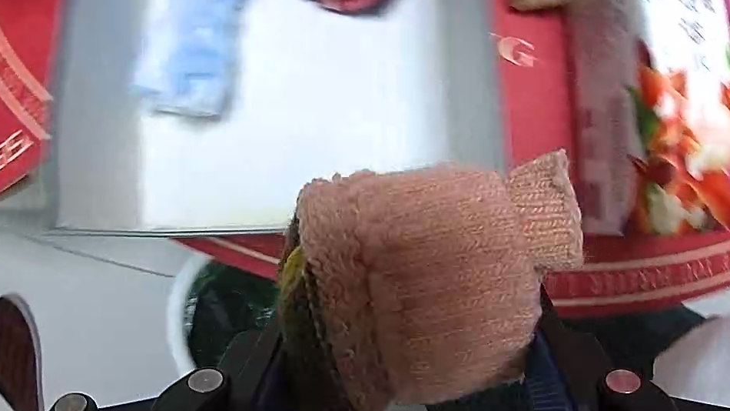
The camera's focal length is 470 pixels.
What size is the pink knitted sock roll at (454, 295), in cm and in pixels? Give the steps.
Physical size ≈ 4.9 cm
Endpoints: (427, 169), (475, 390)
Size in the image = √((475 − 427)² + (390 − 169)²) = 226 px
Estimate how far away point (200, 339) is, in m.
0.42
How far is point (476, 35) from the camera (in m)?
0.21
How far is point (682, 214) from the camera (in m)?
0.19
